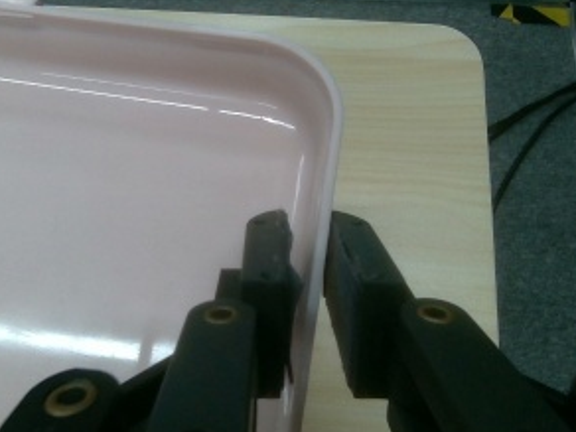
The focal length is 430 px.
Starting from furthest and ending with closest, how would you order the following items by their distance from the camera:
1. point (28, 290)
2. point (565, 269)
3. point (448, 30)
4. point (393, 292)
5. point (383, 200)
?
point (565, 269) > point (448, 30) > point (383, 200) > point (28, 290) > point (393, 292)

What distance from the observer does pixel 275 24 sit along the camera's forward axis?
0.25 meters

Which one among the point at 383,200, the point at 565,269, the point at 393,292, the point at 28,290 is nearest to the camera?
the point at 393,292

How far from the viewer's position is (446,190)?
0.22 metres

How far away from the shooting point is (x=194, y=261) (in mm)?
162

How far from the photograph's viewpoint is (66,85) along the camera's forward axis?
6.90 inches

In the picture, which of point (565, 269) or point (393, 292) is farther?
point (565, 269)

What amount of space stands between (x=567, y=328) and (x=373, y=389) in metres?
0.88

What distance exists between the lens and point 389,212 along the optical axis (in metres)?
0.22

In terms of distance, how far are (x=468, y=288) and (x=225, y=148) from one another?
134mm

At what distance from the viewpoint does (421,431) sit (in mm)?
66

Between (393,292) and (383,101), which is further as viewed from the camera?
(383,101)

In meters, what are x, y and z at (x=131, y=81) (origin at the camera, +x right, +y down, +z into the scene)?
(-0.064, -0.055, 0.172)

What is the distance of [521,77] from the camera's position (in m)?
0.93

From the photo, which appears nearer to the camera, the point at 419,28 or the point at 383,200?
the point at 383,200

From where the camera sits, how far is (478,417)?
0.168 ft

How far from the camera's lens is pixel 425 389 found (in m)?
0.06

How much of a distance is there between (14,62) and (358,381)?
0.18 m

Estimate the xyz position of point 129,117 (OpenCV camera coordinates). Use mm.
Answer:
(-65, -41, 173)

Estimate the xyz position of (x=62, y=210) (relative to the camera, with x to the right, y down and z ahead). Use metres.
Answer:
(-0.091, -0.002, 0.167)

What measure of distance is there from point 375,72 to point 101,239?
170 mm

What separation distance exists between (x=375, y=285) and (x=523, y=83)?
3.332 feet
